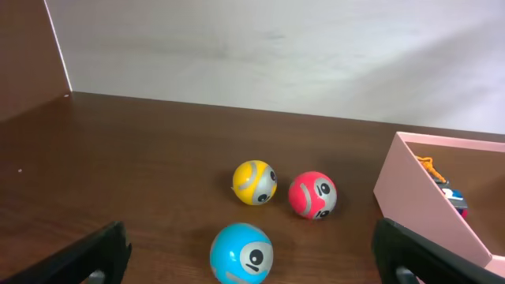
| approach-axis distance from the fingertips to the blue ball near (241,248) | 8.7 cm |
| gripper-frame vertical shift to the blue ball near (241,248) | 10.7 cm down |
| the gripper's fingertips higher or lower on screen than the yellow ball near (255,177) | lower |
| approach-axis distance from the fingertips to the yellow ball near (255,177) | 19.8 cm |
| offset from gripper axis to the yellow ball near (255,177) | 0.2 cm right / 10.9 cm down |
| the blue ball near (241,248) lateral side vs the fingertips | left |
